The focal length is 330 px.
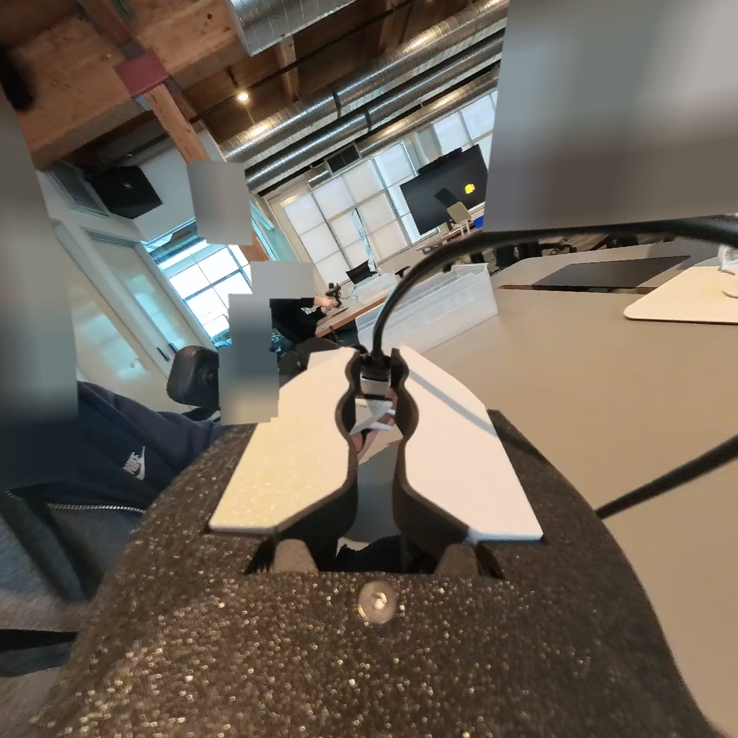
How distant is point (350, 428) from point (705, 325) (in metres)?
0.408

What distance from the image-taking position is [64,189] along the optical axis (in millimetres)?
3045

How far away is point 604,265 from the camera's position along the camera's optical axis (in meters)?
0.599

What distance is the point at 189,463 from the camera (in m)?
0.418

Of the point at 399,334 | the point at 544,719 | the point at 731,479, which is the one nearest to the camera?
the point at 544,719

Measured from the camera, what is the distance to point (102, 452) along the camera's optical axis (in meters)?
0.337

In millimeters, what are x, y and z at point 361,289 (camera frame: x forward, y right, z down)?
(2161, -46, -528)

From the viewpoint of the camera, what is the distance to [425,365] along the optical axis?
0.116 metres

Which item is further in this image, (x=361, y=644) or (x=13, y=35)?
(x=13, y=35)

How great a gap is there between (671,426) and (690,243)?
45.3cm

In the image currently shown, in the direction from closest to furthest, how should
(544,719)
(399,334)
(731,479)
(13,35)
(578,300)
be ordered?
(544,719) → (731,479) → (578,300) → (399,334) → (13,35)

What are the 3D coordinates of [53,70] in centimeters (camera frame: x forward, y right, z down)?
(252.7, -238.4, -226.1)

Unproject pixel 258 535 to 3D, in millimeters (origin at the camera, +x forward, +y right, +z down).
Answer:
(62, -21, 32)

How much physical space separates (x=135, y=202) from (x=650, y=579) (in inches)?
196.33

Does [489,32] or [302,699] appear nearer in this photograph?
[302,699]

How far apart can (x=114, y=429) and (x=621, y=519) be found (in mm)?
463

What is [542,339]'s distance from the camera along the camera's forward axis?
46.1 centimetres

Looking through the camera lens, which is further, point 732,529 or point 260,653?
point 732,529

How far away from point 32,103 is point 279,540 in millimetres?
4140

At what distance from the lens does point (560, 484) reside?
7.3cm

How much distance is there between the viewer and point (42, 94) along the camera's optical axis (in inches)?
100.77

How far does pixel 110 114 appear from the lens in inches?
105.63

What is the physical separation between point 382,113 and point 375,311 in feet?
18.331
